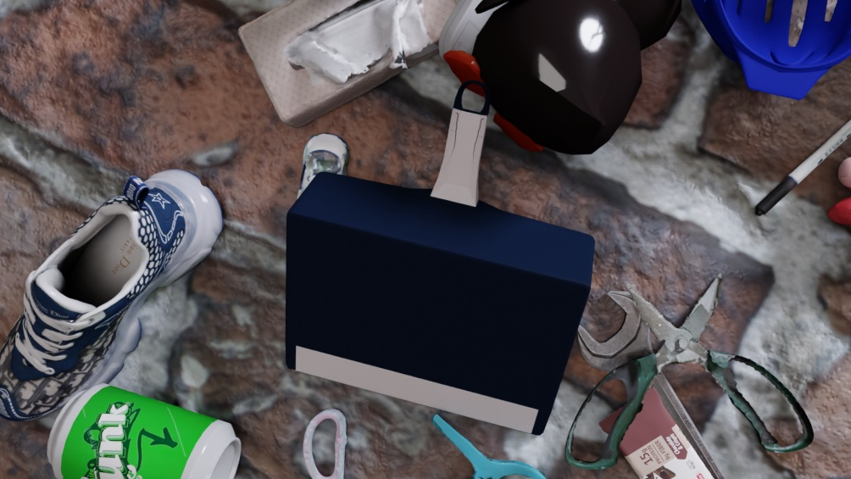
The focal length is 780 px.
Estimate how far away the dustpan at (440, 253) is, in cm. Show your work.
Opposite edges: (471, 81), (471, 418)
Real span ≈ 27.3 cm
Span in pixels = 418 - 81 = 337 px
Distance = focal length · real span / span in pixels = 780 · 27.3 / 337 = 63.2 cm
